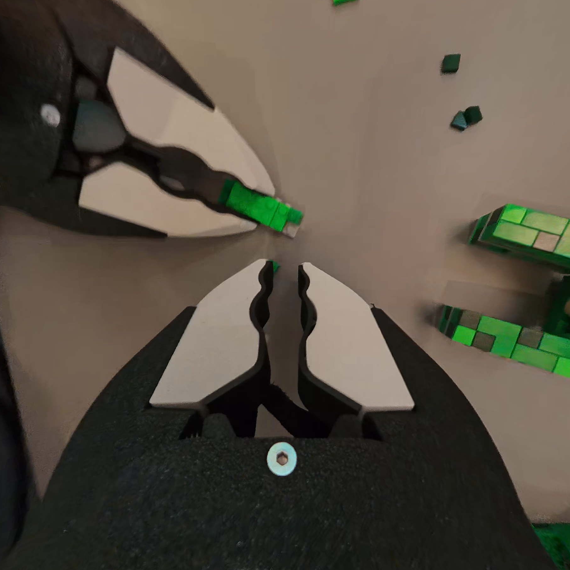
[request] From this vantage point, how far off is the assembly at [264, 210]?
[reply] 0.159 m
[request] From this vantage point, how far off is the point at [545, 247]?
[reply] 0.113 m
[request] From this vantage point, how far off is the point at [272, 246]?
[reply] 0.174 m
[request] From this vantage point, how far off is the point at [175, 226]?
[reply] 0.140 m
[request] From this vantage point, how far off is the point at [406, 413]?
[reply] 0.062 m
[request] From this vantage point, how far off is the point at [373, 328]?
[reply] 0.086 m
